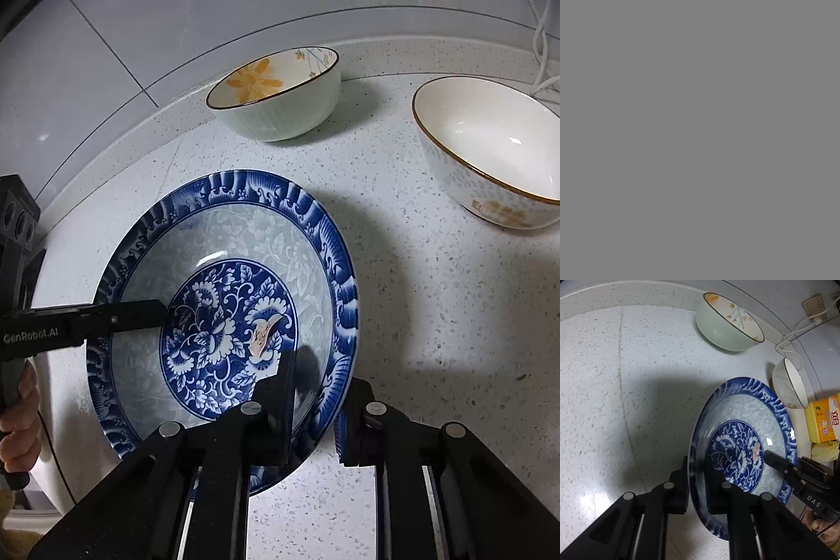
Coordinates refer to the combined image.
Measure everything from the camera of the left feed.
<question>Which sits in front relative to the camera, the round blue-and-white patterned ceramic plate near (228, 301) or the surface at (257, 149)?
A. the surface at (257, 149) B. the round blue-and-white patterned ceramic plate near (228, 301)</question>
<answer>B.</answer>
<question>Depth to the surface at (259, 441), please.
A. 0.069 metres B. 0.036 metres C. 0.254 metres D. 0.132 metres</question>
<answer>A.</answer>
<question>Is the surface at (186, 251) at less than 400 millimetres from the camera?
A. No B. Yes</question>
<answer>B.</answer>
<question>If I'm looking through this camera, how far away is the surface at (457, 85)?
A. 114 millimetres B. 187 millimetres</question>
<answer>A.</answer>
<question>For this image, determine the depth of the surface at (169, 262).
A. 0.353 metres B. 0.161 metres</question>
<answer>B.</answer>
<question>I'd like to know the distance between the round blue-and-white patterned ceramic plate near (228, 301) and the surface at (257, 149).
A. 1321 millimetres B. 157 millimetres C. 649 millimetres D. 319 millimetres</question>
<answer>B.</answer>
